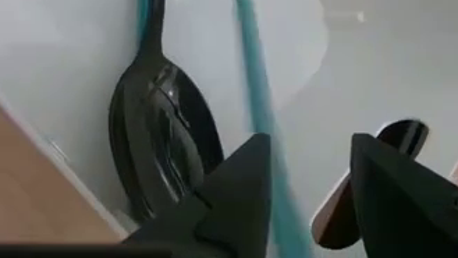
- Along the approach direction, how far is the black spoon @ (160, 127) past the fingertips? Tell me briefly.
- 1.0 inches from the fingertips.
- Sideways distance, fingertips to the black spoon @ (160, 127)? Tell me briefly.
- Maybe 1.7 inches to the left.
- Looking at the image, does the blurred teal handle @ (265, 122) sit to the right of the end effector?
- No
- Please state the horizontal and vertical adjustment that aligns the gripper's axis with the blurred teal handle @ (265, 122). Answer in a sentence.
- It's 0.5 inches to the left and 1.1 inches down in the gripper's frame.
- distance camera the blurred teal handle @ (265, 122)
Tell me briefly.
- That's 7.4 inches.
